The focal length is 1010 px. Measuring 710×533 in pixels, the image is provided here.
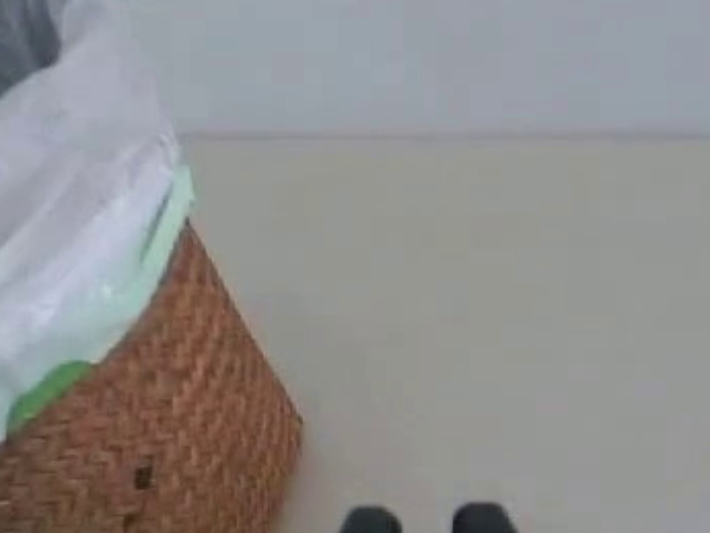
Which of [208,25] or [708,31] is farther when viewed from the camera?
[208,25]

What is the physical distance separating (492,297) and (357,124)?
21.6cm

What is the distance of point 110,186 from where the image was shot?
0.34 metres

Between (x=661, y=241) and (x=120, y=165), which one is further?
(x=661, y=241)

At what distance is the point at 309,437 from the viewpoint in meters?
0.52

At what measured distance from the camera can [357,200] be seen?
67.5 cm

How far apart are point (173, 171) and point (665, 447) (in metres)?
0.24

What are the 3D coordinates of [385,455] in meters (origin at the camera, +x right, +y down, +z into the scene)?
(0.015, 0.093, 0.493)

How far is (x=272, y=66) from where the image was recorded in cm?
71.7

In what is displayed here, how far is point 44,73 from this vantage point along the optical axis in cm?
32.1

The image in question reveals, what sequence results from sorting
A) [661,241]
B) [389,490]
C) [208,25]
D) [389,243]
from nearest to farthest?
1. [389,490]
2. [661,241]
3. [389,243]
4. [208,25]

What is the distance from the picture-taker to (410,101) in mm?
684

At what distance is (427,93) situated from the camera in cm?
67.4

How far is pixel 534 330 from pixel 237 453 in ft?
0.59

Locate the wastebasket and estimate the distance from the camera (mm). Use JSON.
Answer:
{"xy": [68, 531], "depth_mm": 363}

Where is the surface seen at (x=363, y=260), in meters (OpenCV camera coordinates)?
(0.005, -0.004, 0.623)

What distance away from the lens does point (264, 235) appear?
0.68m

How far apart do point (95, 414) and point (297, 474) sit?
165 millimetres
